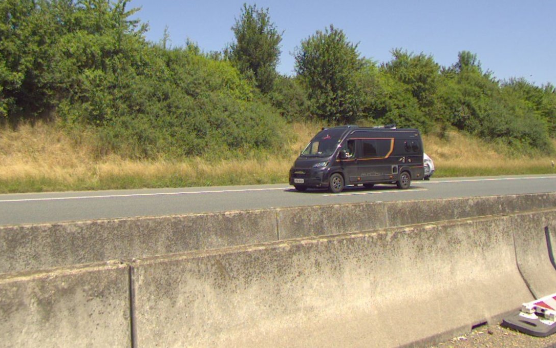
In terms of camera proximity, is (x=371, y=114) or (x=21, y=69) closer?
(x=21, y=69)

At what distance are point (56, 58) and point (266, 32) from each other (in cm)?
1593

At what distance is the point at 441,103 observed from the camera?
167 feet

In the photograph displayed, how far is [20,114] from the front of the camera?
24569 millimetres

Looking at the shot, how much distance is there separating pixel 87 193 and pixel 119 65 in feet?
42.3

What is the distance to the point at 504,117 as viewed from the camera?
51004mm

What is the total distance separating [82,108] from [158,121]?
4155mm

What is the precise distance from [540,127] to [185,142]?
1776 inches

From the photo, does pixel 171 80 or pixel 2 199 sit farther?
pixel 171 80

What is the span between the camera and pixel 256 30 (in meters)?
35.6

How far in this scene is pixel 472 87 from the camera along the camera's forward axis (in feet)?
171

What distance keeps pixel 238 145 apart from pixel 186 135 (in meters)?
3.59

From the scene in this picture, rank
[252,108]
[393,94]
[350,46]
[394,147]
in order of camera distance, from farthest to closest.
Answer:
1. [393,94]
2. [350,46]
3. [252,108]
4. [394,147]

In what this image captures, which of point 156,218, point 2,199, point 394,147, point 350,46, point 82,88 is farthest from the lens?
point 350,46

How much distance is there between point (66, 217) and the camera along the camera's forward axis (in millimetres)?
10176

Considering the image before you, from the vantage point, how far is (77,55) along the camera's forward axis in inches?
1050

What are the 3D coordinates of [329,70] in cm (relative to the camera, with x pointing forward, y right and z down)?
(3953, 385, -771)

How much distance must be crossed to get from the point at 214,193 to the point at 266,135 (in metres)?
14.8

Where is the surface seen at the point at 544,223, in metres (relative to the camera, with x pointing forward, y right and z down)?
(5.84, 2.74, 0.47)

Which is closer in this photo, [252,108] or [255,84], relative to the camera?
[252,108]

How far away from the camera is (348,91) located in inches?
1544

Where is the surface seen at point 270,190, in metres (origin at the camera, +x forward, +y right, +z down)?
(18.49, -0.31, 0.57)

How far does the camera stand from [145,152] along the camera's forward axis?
25640mm
